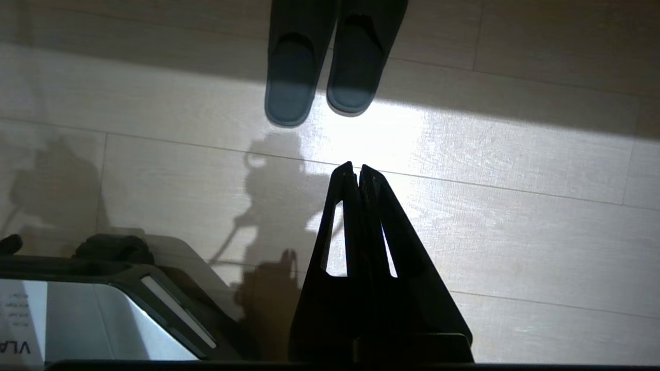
Is the spot at (283, 21) more than 71 cm from where the picture was taken? Reply YES or NO.
NO

Is the slippers at (354, 72) more than 100 cm from where the picture was taken? Reply YES or NO.
NO

Is the spot at (127, 329) more than 70 cm from where the picture was taken? Reply YES or NO.
NO

Is the spot at (541, 255) more than 140 cm from where the picture was taken? Reply YES or NO.
NO

Is the spot at (539, 156) more than 24 cm from where the picture was taken? Reply YES or NO.
YES

